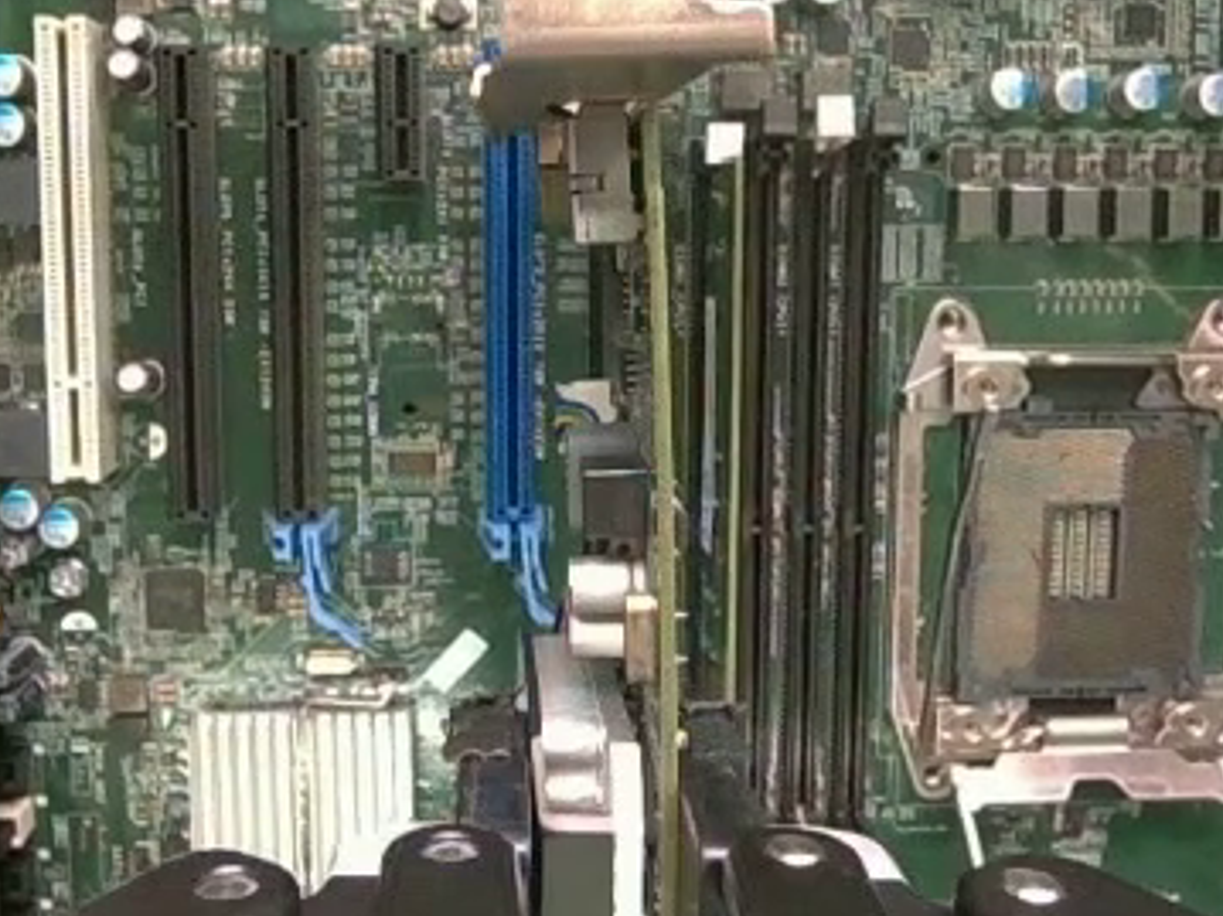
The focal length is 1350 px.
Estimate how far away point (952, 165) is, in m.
0.261
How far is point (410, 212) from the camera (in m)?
0.259
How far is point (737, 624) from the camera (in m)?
0.267
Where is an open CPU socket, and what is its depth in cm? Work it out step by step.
Pixel: (1078, 536)
Edges: (1076, 778), (1082, 349)
Span in pixels = √((1082 − 1076)² + (778 − 349)²) = 429 px
True span ≈ 8.6 cm
Distance from the camera = focal length × true span / span in pixels = 1350 × 8.6 / 429 = 27.1 cm
